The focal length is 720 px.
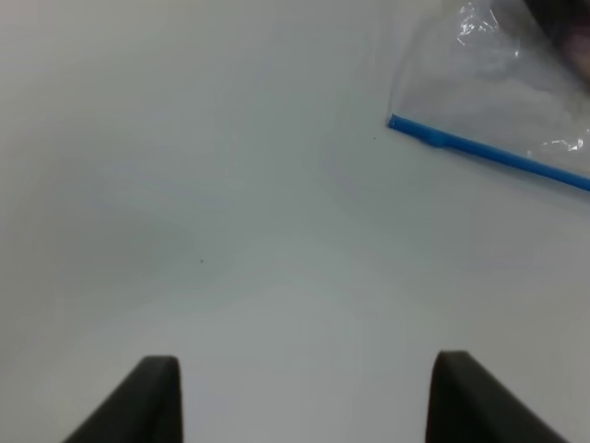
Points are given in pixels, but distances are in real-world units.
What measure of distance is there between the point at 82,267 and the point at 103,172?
6.6 cm

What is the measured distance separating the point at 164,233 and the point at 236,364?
88 millimetres

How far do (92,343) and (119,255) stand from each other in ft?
0.173

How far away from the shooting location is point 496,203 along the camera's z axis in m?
0.428

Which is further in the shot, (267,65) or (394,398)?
(267,65)

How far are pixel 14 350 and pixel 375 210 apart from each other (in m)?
0.206

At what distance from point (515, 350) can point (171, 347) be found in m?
0.173

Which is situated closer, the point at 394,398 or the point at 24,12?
the point at 394,398

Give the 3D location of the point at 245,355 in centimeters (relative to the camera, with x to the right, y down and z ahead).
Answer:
(-2.4, 6.6, 35.3)

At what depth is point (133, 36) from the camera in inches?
19.45

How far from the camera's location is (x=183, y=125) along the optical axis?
44.6 cm

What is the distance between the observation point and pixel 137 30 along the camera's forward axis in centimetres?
49.8

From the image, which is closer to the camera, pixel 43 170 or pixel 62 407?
pixel 62 407

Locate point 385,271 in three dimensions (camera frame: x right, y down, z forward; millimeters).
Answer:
(49, 27, 391)

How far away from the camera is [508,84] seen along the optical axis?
0.497 metres

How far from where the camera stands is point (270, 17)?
1.708ft

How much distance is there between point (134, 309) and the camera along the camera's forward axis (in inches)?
14.32

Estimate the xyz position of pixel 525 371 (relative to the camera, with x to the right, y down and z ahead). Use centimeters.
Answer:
(11.5, 7.4, 36.1)

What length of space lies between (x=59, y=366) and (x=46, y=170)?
126 millimetres

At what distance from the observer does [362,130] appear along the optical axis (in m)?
0.457

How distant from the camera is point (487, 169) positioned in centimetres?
44.5
